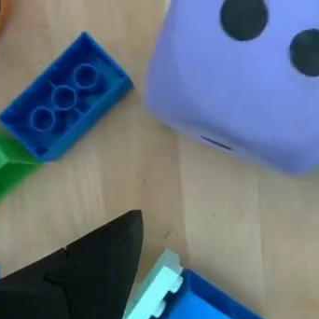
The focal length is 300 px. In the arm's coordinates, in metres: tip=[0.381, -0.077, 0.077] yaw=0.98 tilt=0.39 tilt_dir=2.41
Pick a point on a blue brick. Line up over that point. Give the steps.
Blue brick: at (210, 303)
Spot straight below the gripper: (212, 203)
Error right in the picture ~ -0.003 m
Error up in the picture ~ -0.049 m
Picture right, in the arm's axes = (cos(yaw), sin(yaw)) = (cos(0.98), sin(0.98)) = (0.557, 0.830)
Picture up, in the arm's axes = (-sin(yaw), cos(yaw)) = (-0.830, 0.557)
Move = error right * picture right + error up * picture up = -0.003 * (0.557, 0.830) + (-0.049) * (-0.830, 0.557) = (0.039, -0.030) m
Target = tip + move = (0.381, -0.077) + (0.039, -0.030) = (0.420, -0.107) m
Length of the move = sqrt(0.039**2 + (-0.030)**2) = 0.049 m
Lined up before moving (within 0.02 m)? 0.049 >= 0.02, so no
